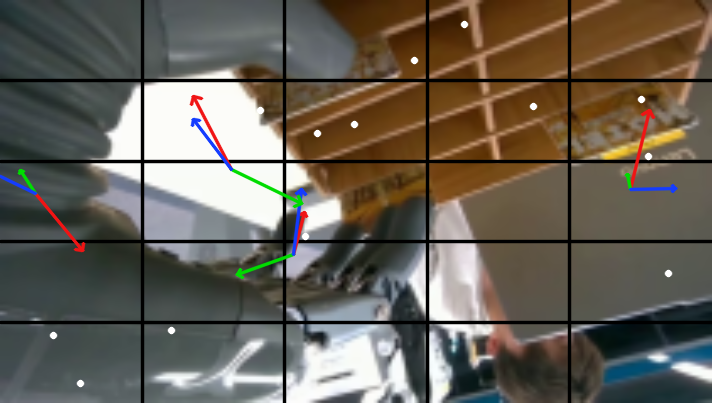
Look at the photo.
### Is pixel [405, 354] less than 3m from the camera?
yes

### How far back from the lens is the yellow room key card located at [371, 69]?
0.128m

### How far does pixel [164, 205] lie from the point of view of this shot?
2.066m

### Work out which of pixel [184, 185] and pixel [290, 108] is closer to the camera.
pixel [290, 108]

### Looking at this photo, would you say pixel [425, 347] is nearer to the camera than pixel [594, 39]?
no

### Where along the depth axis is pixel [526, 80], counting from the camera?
0.165m

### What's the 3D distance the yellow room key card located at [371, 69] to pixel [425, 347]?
2.004m

